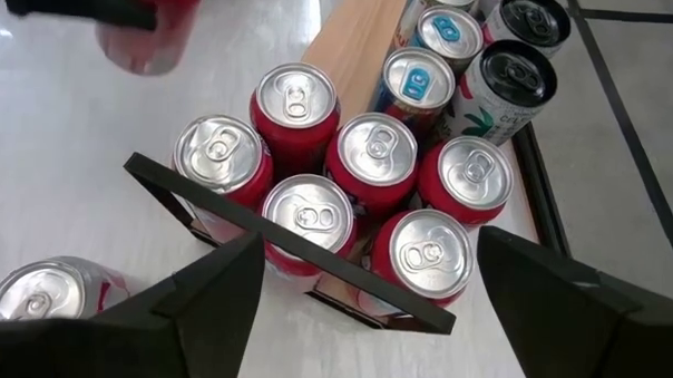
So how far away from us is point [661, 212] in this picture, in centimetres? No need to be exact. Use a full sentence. Relative to the camera, point [661, 212] sits at a depth of 141 centimeters.
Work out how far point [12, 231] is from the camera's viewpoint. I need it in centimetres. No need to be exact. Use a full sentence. Seen from the camera, point [12, 231] lies at a depth of 34 centimeters.
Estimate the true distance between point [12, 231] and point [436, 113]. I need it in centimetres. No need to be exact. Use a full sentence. The real-world distance between point [12, 231] and point [436, 113] is approximately 40 centimeters.
